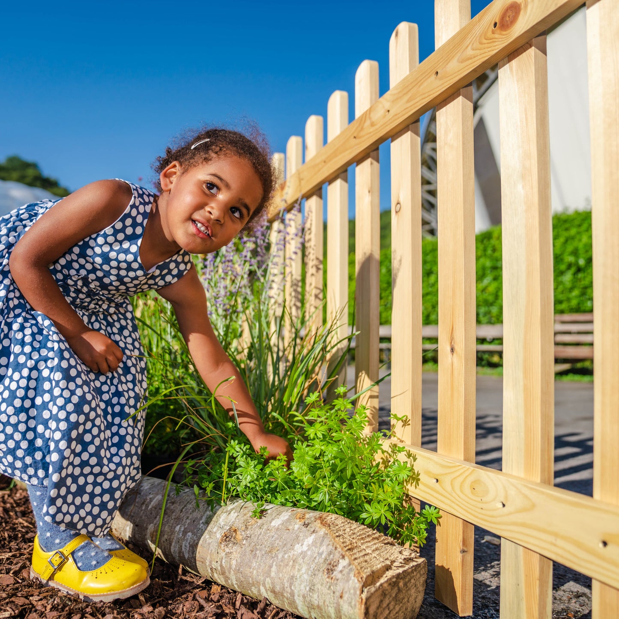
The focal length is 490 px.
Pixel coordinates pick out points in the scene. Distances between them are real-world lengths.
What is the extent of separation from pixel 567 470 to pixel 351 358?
565 centimetres

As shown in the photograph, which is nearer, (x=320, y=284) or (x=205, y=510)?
(x=205, y=510)

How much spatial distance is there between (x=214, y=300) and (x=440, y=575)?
5.86 feet

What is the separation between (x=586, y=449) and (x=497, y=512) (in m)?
2.59

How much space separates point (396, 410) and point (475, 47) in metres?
1.20

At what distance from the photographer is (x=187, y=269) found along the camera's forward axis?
6.14ft

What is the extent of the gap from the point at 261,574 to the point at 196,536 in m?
0.30

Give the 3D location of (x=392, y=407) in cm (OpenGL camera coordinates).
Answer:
(31, -37, -184)

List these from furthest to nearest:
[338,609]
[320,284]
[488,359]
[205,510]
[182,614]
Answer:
[488,359], [320,284], [205,510], [182,614], [338,609]

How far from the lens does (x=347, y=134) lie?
220 centimetres

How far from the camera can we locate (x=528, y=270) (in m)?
1.24

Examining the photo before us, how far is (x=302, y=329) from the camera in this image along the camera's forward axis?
2820mm

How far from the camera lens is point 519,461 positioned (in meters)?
1.25

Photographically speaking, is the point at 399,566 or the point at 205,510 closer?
the point at 399,566

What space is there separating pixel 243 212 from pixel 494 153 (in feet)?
45.2

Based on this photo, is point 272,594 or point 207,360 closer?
point 272,594

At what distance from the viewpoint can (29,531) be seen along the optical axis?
1.89m

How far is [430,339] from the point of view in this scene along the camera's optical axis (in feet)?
29.6

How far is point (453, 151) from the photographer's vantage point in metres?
1.53

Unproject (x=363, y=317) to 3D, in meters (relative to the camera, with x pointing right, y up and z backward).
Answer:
(0.23, -0.03, -2.09)

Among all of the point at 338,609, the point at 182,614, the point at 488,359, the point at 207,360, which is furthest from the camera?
the point at 488,359

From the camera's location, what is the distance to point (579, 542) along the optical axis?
104cm

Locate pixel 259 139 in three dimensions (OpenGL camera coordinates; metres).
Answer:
(-0.20, 0.68, -1.94)
